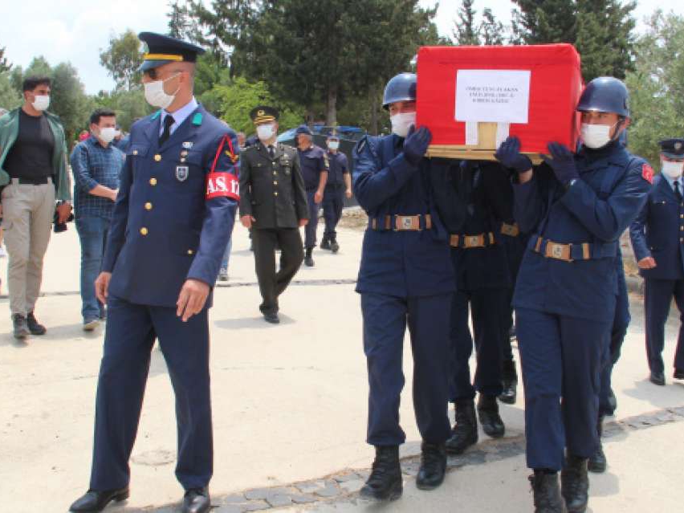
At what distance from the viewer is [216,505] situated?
12.5 ft

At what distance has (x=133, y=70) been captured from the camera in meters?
78.4

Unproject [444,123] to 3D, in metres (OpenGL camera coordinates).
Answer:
(0.52, 0.67, -3.95)

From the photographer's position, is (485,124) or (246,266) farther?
(246,266)

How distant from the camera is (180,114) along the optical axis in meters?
3.81

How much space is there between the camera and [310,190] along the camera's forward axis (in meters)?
11.8

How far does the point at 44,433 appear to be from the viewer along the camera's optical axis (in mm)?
4667

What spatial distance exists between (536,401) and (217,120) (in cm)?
210

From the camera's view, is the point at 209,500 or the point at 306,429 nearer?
the point at 209,500

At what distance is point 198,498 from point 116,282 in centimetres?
110

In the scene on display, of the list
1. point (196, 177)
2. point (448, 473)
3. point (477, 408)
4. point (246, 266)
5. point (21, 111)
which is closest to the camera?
point (196, 177)

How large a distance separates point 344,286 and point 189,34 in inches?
1722

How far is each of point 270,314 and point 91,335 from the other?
1.78m

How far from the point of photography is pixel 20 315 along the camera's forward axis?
6.78 metres

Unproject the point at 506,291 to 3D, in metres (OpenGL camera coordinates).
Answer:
(1.05, -0.22, -5.02)

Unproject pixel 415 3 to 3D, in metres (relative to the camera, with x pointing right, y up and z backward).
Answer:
(3.13, 10.76, -33.34)

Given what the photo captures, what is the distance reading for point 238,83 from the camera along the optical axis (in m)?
35.7

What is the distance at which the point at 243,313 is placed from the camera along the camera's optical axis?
8.29 m

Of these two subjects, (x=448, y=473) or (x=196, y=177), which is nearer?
(x=196, y=177)

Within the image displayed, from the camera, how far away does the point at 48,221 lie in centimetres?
716

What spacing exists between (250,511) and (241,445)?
884mm

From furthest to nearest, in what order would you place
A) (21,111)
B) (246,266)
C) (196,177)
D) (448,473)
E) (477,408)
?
(246,266), (21,111), (477,408), (448,473), (196,177)

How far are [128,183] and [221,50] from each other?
34.4 metres
